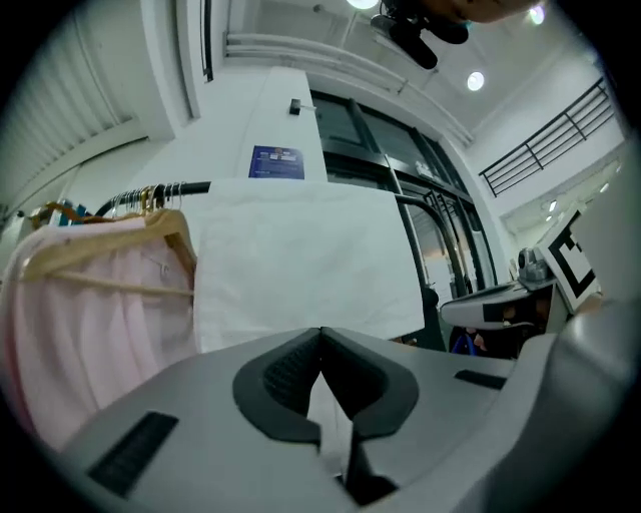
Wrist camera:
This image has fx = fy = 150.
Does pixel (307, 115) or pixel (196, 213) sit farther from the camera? Pixel (307, 115)
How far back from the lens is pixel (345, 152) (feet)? 4.3 feet
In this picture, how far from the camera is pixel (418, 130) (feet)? 7.9 feet
